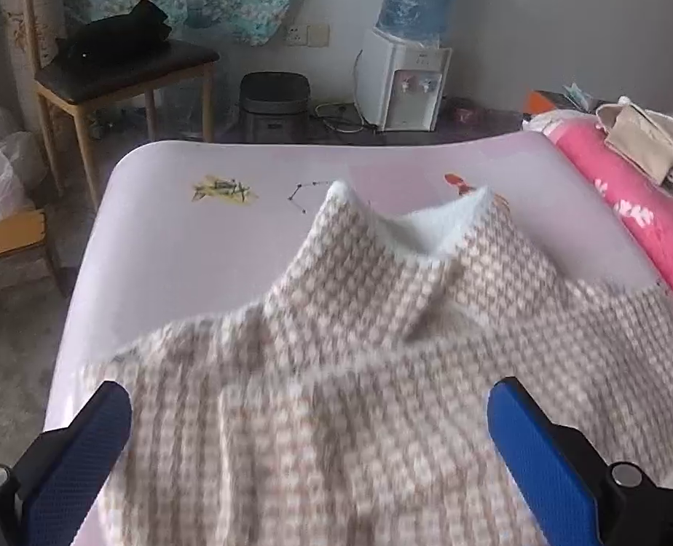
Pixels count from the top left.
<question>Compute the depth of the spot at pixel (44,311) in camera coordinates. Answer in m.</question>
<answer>0.86 meters</answer>
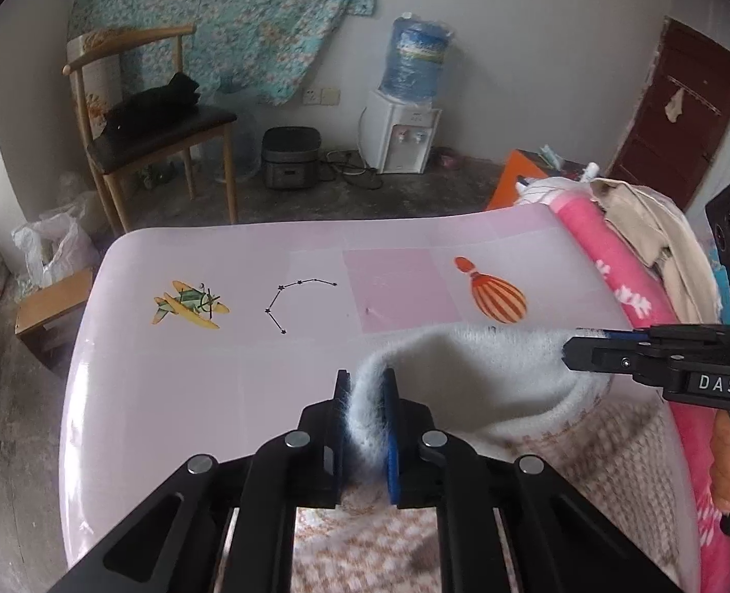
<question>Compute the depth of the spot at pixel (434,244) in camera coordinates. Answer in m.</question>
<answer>0.34 meters</answer>
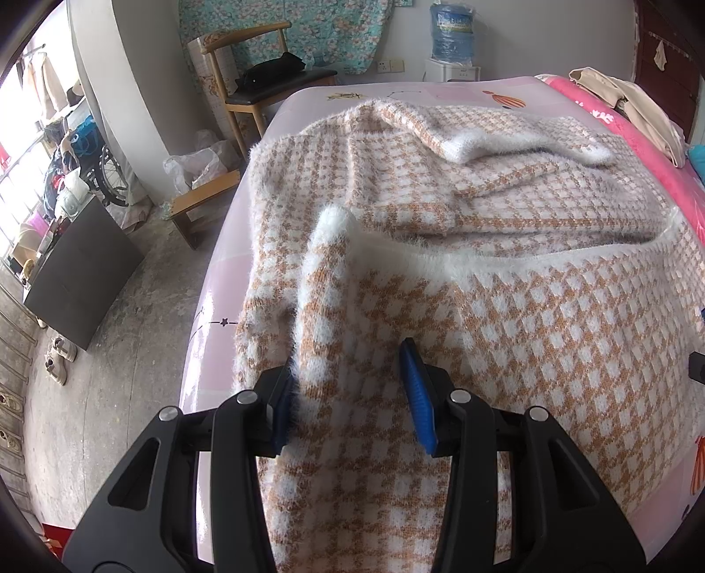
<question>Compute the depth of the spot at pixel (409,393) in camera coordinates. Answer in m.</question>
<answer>0.09 meters</answer>
